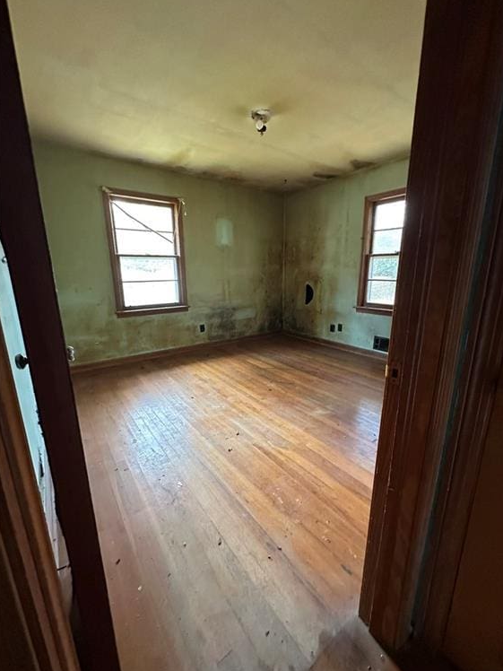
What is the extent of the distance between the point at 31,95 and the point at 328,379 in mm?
3573

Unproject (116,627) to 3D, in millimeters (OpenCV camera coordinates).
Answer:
(-486, 1047, 1050)

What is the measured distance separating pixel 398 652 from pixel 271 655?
0.42 meters

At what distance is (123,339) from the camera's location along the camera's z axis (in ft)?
12.8

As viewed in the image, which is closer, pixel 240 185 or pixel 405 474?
pixel 405 474

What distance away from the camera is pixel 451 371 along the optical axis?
0.76 m

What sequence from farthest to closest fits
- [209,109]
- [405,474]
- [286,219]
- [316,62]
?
[286,219] > [209,109] > [316,62] > [405,474]

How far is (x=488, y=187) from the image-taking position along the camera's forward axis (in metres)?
0.67

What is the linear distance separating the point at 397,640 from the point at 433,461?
0.68 m

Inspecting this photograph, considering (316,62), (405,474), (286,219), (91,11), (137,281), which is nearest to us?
(405,474)

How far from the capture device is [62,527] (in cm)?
62

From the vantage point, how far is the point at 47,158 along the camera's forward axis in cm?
310

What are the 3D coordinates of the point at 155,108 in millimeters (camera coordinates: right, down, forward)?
(-768, -1810, 2342)

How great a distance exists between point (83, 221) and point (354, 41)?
309 centimetres

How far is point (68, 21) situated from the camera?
1.52 meters

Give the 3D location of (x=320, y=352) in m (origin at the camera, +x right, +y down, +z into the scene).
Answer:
(1.04, 0.25, 4.40)

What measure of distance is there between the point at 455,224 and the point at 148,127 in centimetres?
294

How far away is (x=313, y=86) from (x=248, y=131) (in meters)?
0.84

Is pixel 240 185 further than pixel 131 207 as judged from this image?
Yes

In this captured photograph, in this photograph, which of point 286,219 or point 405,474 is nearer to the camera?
point 405,474

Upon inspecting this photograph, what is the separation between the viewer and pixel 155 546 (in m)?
1.35

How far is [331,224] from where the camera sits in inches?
174

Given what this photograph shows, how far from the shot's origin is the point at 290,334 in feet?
17.7
